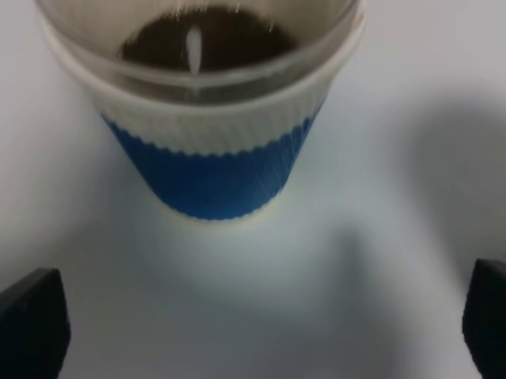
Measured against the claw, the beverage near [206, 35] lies left.
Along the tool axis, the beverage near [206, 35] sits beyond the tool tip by 7 centimeters.
